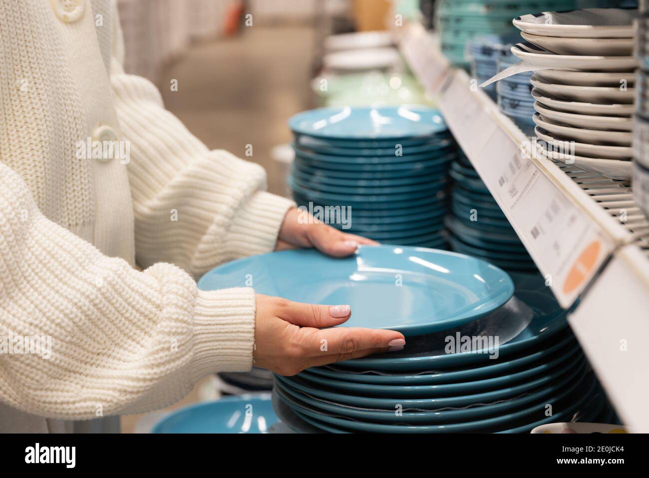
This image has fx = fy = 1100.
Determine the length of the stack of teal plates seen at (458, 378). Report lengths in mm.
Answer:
About 278 mm.
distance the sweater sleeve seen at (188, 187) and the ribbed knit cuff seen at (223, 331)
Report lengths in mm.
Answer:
About 310 mm.
